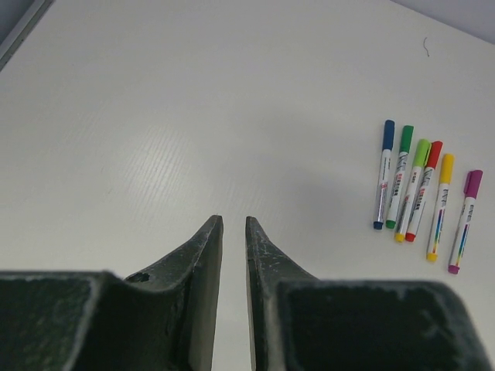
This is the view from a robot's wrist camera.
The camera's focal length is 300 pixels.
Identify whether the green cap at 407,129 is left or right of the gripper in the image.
right
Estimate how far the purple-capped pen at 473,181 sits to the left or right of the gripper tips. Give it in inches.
11.2 in to the right
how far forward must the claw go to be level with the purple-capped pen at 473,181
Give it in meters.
0.173 m
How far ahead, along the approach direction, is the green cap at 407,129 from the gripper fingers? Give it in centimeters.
22.8 cm
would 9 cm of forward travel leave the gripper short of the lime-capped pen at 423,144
yes
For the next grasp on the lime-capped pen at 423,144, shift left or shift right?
right
